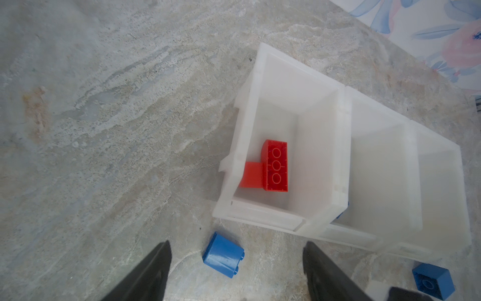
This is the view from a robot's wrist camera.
Please report the left/right offset of the blue lego at (223, 256) from the gripper. I need it in cm.

left 1.6

The blue lego at (223, 256): still ahead of the fingertips after they advance 7 centimetres in the direction they face?

No

Homework: given the wrist camera view, must the robot's hand move up or down to point directly at the blue lego at (223, 256)?

down

